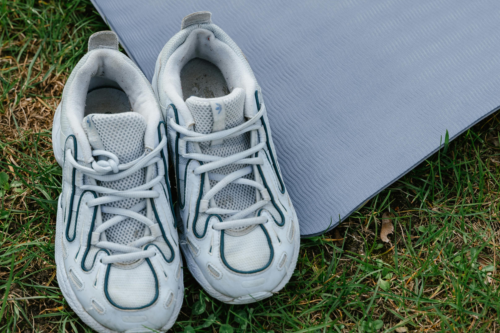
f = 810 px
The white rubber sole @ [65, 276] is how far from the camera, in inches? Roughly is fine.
The depth is 26 inches.
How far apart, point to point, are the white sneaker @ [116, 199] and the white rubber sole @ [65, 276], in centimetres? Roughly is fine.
Estimated: 8 centimetres.
